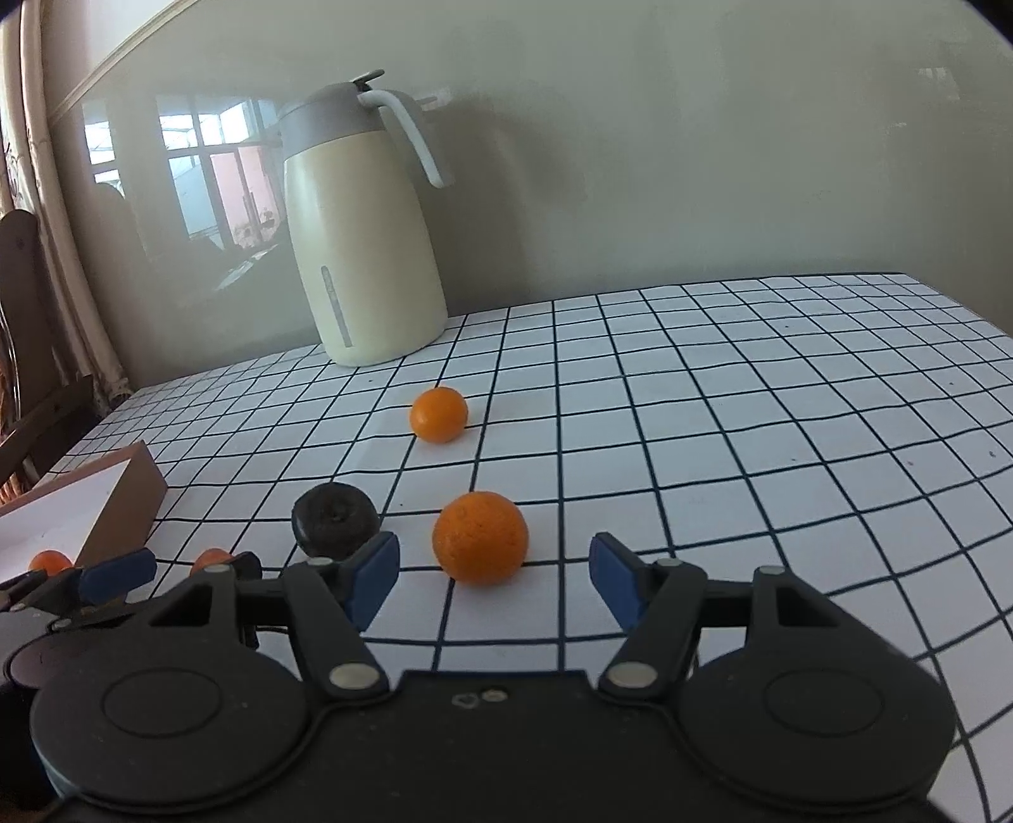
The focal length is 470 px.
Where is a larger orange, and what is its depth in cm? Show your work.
Position in the image: (480, 537)
Edges: (431, 539), (528, 539)
Size in pixels = 528 - 431 = 97 px
Physical size ≈ 4.0 cm
Depth = focal length · physical size / size in pixels = 470 · 4.0 / 97 = 19.4 cm
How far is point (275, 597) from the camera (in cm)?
8.0
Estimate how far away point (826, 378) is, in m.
0.265
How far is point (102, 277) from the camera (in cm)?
55.6
